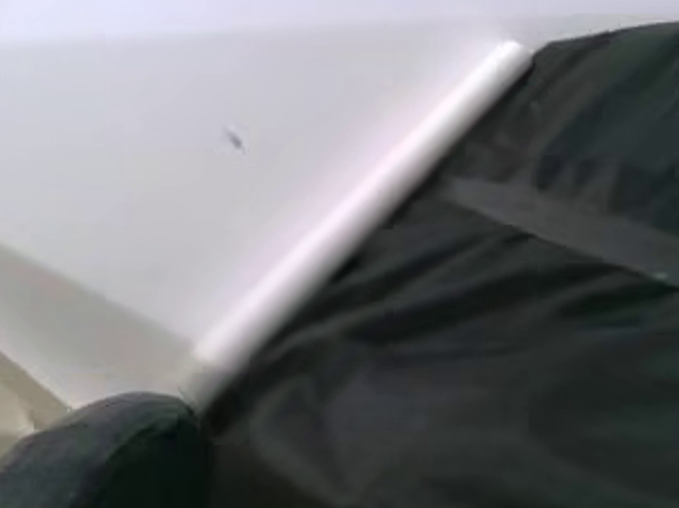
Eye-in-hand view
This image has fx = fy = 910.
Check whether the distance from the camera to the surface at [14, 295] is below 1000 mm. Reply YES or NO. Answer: YES
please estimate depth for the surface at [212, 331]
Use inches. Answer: 23.1 in
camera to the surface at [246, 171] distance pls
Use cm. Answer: 56.5 cm
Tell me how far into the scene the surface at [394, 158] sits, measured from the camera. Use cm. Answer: 58.1 cm
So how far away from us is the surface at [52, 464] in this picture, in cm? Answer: 7.6 cm
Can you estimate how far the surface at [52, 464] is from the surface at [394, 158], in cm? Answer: 51.4 cm
